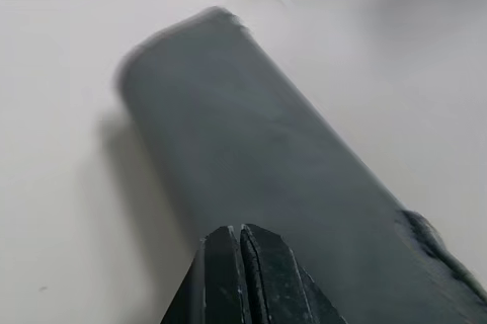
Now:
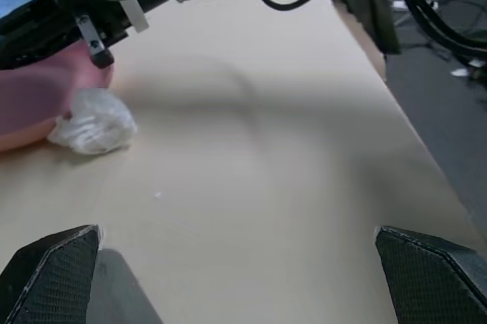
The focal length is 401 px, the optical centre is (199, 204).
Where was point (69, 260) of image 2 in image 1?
on the gripper
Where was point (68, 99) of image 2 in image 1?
out of view
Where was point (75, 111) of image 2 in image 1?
out of view
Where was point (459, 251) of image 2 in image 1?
on the gripper
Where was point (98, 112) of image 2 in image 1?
out of view
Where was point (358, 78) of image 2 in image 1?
out of view
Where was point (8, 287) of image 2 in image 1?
on the gripper
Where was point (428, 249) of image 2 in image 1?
on the gripper
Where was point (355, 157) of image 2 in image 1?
out of view
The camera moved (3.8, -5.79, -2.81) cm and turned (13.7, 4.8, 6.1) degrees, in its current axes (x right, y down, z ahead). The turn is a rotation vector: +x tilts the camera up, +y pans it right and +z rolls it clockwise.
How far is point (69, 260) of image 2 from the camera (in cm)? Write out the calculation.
In image 1: it moves with the camera, so can't triangulate
Estimated depth ≈ 8.2 cm
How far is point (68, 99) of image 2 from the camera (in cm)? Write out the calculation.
In image 1: out of view, so can't triangulate
Estimated depth ≈ 36.3 cm
